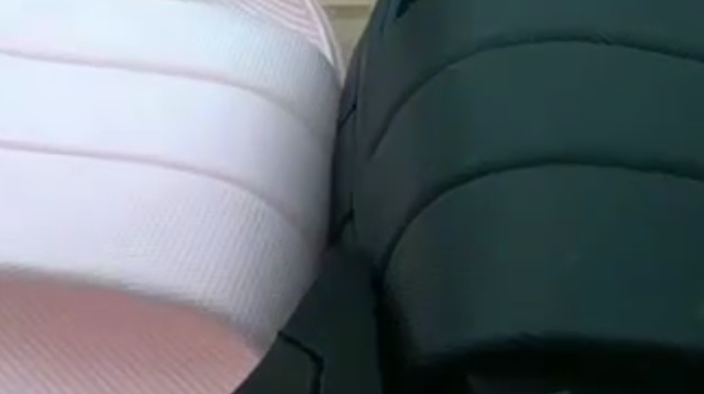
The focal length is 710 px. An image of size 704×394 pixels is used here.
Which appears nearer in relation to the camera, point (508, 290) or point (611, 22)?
point (508, 290)

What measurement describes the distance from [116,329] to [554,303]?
0.088 metres

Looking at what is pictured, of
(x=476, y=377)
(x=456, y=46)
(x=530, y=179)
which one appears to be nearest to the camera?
(x=476, y=377)

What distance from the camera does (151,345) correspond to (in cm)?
13.6

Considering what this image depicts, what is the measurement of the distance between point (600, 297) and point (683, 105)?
4.0 cm

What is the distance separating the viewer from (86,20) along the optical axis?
0.134 m

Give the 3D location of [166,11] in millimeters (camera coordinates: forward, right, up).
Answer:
(136, -36, 36)

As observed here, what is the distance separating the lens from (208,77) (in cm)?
12.5

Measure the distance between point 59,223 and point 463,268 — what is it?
2.38 inches

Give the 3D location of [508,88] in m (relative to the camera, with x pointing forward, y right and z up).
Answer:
(0.106, 0.023, 0.016)

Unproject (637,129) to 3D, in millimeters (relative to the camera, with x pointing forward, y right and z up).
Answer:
(102, 41, 10)

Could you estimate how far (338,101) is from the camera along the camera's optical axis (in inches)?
5.55

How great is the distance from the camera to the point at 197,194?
110 mm

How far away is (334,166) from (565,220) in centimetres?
5.1

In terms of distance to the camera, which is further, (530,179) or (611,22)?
(611,22)

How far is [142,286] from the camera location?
0.100 meters

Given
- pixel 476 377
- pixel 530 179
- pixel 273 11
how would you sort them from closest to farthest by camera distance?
1. pixel 476 377
2. pixel 530 179
3. pixel 273 11

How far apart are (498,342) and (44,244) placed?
6.7cm

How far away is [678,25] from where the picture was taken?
118 mm

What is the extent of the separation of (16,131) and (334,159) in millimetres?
55

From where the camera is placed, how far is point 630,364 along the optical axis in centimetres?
8.1

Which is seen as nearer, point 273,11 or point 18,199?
point 18,199

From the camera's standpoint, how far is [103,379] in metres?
0.130
